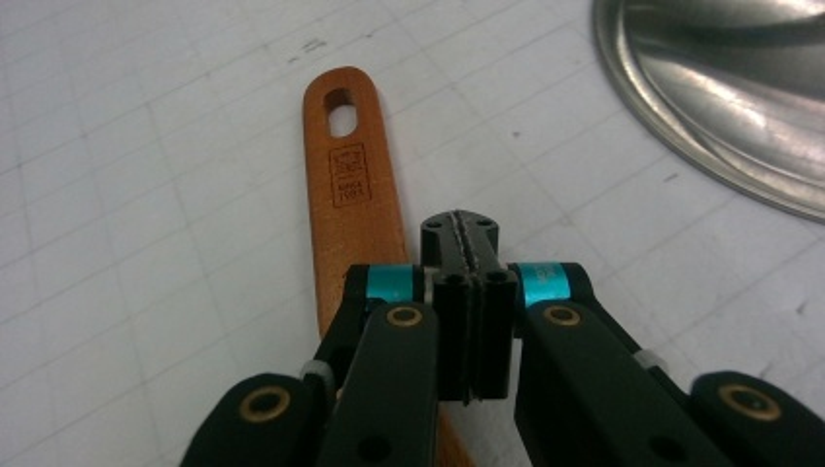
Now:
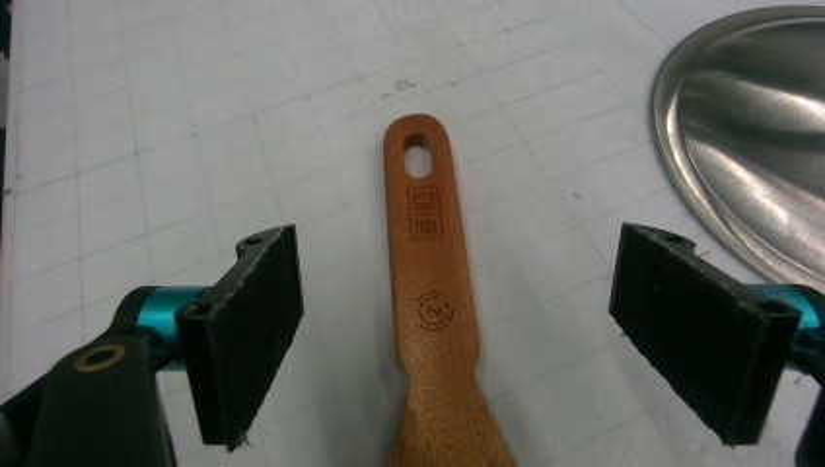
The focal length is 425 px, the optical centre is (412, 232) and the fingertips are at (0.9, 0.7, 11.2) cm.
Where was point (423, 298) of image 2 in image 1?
[349, 272]
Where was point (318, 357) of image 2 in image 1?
[226, 363]
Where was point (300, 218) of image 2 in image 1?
[203, 209]
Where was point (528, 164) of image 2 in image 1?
[458, 108]
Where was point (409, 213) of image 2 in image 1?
[331, 177]
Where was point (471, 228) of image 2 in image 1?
[406, 186]
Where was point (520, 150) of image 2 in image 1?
[448, 94]
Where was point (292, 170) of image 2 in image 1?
[193, 156]
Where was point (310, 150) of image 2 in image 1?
[213, 132]
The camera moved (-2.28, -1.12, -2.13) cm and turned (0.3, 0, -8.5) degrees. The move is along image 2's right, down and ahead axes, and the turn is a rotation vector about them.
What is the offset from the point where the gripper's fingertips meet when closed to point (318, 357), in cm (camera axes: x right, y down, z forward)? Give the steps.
Match in image 1: (226, 363)
Lens distortion: small
With the camera's turn undone = (226, 363) rotated by (-0.3, 0, 8.5) degrees = (208, 336)
Disparity in x = 208 - 318 = -110 px
Pixels from centre = 208 - 412 = -204 px
Depth = (focal length · move right - pixels from centre · move ahead) / disparity = (425 · (-2.28) - (-204) · (-2.13)) / (-110) = (-969 - 434.52) / (-110) = -1403.52 / (-110) = 12.8 cm
Right of the camera = (x - centre x) · depth / focal length = (318 - 412) · 12.8 / 425 = -2.8 cm
Down from the camera = (y - centre y) · depth / focal length = (357 - 232) · 12.8 / 425 = 3.8 cm
Offset = (right, down, depth) - fingertips = (-2.8, 3.8, 12.8) - (0.9, 0.7, 11.2) = (-3.7, 3.1, 1.6) cm
Between the fingers? no
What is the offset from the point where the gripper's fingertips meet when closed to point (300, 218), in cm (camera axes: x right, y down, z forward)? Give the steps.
Match in image 1: (203, 209)
Lens distortion: small
With the camera's turn undone = (203, 209) rotated by (-0.3, 0, 8.5) degrees = (209, 181)
Disparity in x = 209 - 300 = -91 px
Pixels from centre = 209 - 412 = -203 px
Depth = (focal length · move right - pixels from centre · move ahead) / disparity = (425 · (-2.28) - (-203) · (-2.13)) / (-91) = (-969 - 432.39) / (-91) = -1401.39 / (-91) = 15.4 cm
Right of the camera = (x - centre x) · depth / focal length = (300 - 412) · 15.4 / 425 = -4.1 cm
Down from the camera = (y - centre y) · depth / focal length = (218 - 232) · 15.4 / 425 = -0.5 cm
Offset = (right, down, depth) - fingertips = (-4.1, -0.5, 15.4) - (0.9, 0.7, 11.2) = (-5.0, -1.2, 4.2) cm
Between the fingers? no
